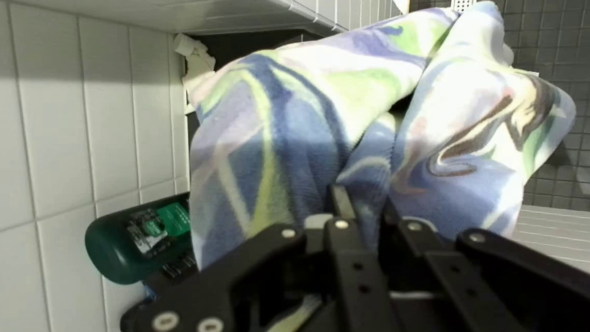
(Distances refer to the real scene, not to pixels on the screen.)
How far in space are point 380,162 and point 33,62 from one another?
0.402m

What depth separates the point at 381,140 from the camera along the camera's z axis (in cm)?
15.5

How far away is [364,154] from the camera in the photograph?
154 millimetres

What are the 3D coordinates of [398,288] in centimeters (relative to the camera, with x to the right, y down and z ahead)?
(3.5, 4.2, 12.7)

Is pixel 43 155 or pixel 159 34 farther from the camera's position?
pixel 159 34

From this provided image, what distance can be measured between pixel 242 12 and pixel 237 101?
0.284m

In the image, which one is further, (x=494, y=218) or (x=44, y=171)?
(x=44, y=171)

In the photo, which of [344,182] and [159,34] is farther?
[159,34]

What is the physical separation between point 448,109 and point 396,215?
54 millimetres

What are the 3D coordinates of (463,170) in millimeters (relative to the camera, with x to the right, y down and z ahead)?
(71, 2, 161)

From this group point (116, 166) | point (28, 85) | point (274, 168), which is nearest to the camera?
point (274, 168)

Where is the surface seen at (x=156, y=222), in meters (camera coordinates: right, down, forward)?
(-0.177, 0.072, 0.479)

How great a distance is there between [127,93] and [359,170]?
0.447 m

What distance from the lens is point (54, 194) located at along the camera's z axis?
42.2 centimetres

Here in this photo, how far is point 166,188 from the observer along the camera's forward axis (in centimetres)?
59.7

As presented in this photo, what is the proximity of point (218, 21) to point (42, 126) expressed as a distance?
0.231 meters

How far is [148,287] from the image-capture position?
1.840ft

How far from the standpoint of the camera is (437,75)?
170mm

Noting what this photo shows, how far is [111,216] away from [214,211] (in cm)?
35.5

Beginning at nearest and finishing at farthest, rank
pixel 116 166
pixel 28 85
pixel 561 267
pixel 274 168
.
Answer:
1. pixel 561 267
2. pixel 274 168
3. pixel 28 85
4. pixel 116 166

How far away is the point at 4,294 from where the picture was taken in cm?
38.3

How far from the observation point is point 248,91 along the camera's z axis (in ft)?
0.543

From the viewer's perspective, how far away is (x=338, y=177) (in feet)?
0.507
